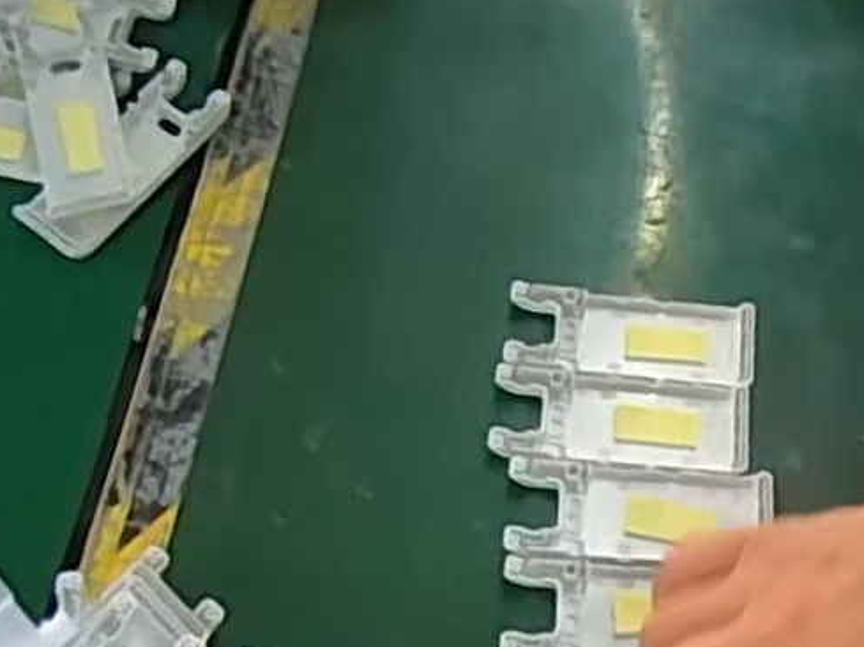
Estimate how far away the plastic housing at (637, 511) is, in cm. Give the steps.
Opposite edges: (512, 482), (772, 497)
Physical size ≈ 10.5 cm
Apparent size = √((772 - 512)² + (497 - 482)²) = 260 px
Focal length ≈ 1190 px
Distance = focal length × physical size / apparent size = 1190 × 10.5 / 260 = 48.1 cm
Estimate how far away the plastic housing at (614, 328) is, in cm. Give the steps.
Opposite edges: (505, 344), (754, 369)
Physical size ≈ 10.9 cm
Apparent size = √((754 - 505)² + (369 - 344)²) = 250 px
Distance = focal length × physical size / apparent size = 1190 × 10.9 / 250 = 51.9 cm
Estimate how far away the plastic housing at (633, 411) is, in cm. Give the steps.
Opposite edges: (489, 431), (747, 462)
Physical size ≈ 10.9 cm
Apparent size = √((747 - 489)² + (462 - 431)²) = 260 px
Distance = focal length × physical size / apparent size = 1190 × 10.9 / 260 = 49.9 cm
